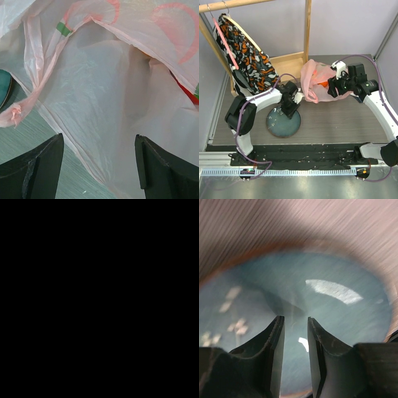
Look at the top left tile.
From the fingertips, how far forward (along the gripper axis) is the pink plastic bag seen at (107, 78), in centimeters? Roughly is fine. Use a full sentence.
The fingertips would draw level with the pink plastic bag seen at (107, 78) after a forward move of 9 cm.
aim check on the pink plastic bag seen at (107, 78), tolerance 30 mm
Yes
